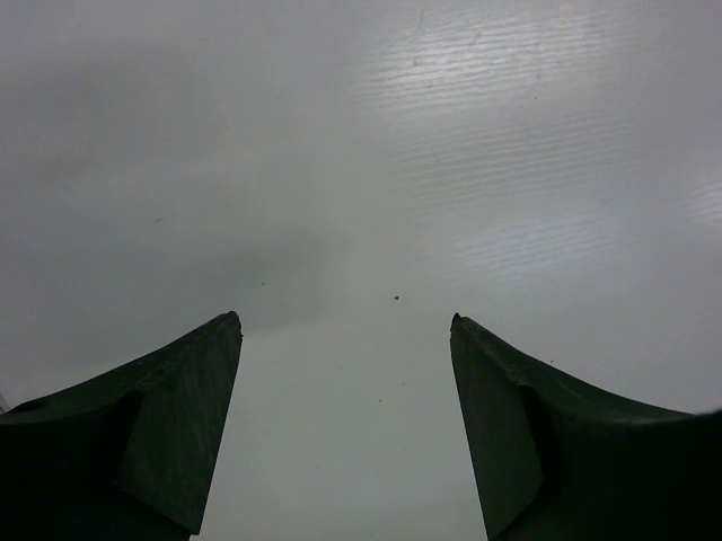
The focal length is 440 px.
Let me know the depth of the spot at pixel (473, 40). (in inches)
8.9in
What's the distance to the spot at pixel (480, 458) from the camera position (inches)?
4.6in
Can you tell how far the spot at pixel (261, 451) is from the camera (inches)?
12.2in
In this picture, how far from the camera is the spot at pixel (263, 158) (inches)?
9.2in
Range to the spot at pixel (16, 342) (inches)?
10.0in
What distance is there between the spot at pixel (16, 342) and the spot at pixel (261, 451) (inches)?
6.5in
